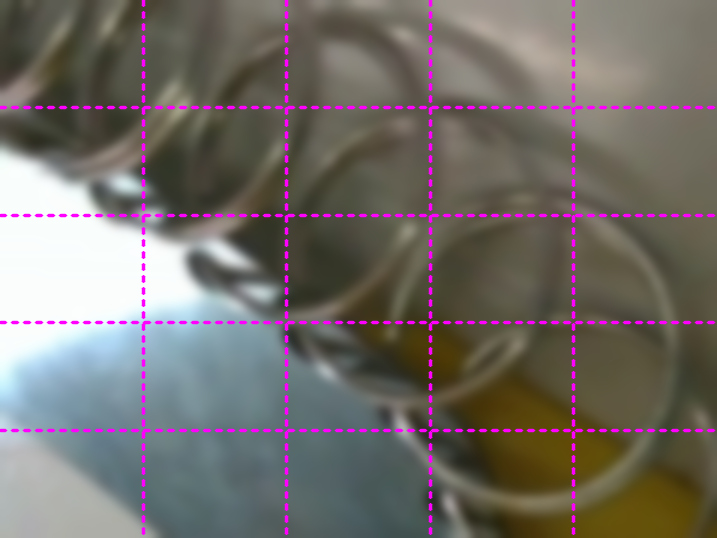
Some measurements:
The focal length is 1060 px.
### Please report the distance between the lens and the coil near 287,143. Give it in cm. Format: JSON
{"value_cm": 8.2}

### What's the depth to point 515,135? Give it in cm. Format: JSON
{"value_cm": 7.7}

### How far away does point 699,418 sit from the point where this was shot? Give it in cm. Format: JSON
{"value_cm": 7.8}

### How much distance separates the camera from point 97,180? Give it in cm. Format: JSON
{"value_cm": 9.0}

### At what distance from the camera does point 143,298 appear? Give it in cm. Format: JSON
{"value_cm": 10.1}

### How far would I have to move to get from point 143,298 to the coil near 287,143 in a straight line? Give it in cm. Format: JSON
{"value_cm": 2.6}

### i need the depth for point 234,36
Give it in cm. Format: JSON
{"value_cm": 8.3}

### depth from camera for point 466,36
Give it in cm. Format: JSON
{"value_cm": 7.5}

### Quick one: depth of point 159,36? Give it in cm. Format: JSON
{"value_cm": 8.6}

